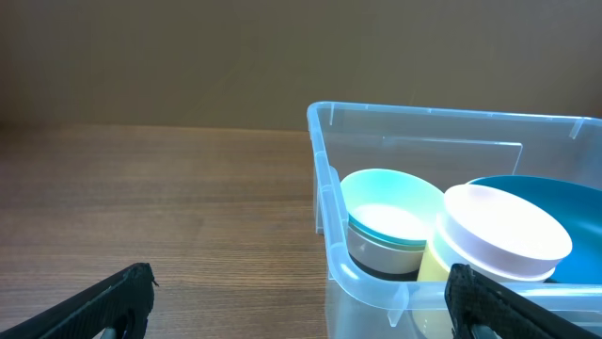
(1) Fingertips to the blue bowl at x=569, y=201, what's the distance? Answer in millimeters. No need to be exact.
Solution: 401 mm
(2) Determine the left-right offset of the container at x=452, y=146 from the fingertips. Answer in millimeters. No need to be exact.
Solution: 196 mm right
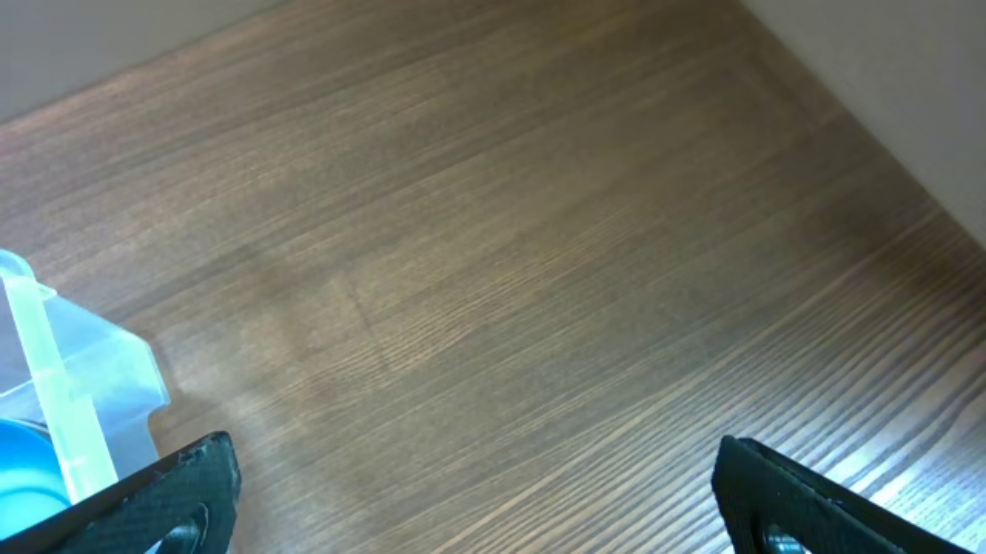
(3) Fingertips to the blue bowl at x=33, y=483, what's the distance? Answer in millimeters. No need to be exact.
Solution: 359 mm
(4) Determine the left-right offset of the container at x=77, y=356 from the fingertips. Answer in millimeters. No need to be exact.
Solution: 241 mm left
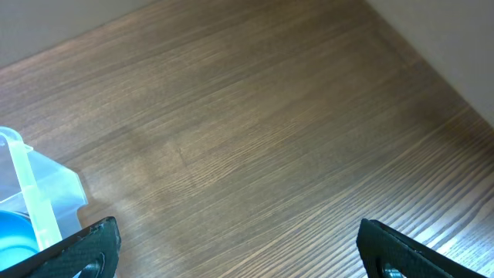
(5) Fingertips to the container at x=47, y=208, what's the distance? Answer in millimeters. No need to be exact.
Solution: 266 mm
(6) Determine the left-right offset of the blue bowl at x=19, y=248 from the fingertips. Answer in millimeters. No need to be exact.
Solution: 281 mm left
